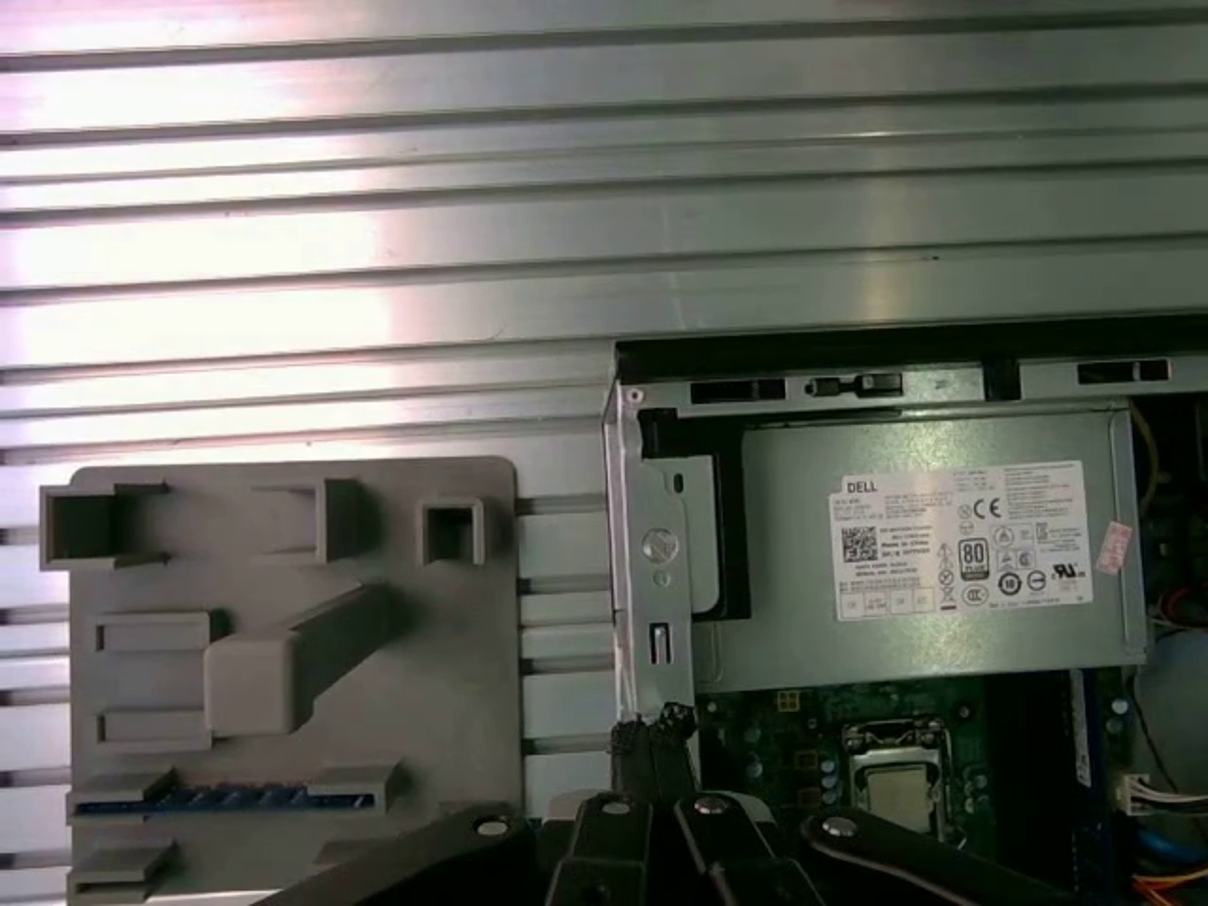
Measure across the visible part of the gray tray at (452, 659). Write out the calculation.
True size ≈ 21.8 cm
Edges: (72, 687), (519, 675)
Apparent size = sqrt((519 - 72)^2 + (687 - 675)^2) = 447 px
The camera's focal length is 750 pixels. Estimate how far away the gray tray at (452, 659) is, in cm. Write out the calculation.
Depth = focal length * true size / apparent size = 750 * 21.8 / 447 = 36.6 cm
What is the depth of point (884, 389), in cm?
21.0
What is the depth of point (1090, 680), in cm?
33.4
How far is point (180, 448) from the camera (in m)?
0.37
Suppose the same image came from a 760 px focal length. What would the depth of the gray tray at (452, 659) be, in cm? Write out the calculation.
Depth = focal length * true size / apparent size = 760 * 21.8 / 447 = 37.1 cm
